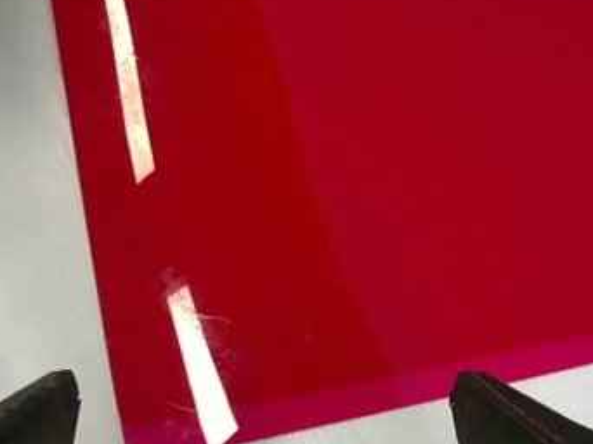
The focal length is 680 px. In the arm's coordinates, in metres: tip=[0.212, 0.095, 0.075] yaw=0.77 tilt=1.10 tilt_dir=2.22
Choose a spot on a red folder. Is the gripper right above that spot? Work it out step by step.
Red folder: pixel (408, 139)
Going straight down, the gripper lands at: (206, 415)
Offset right in the image ≈ 0.081 m
Offset up in the image ≈ 0.111 m
Image right, in the arm's axes = (cos(yaw), sin(yaw)) = (cos(0.77), sin(0.77)) = (0.718, 0.696)
Image up, in the arm's axes = (-sin(yaw), cos(yaw)) = (-0.696, 0.718)
Move = offset right × image right + offset up × image up = 0.081 × (0.718, 0.696) + 0.111 × (-0.696, 0.718) = (-0.019, 0.136) m
Goal = tip + move = (0.212, 0.095) + (-0.019, 0.136) = (0.193, 0.231) m
Distance to move = √((-0.019)² + 0.136²) = 0.137 m
Lined up (within 0.02 m)? 0.137 ≥ 0.02, so no
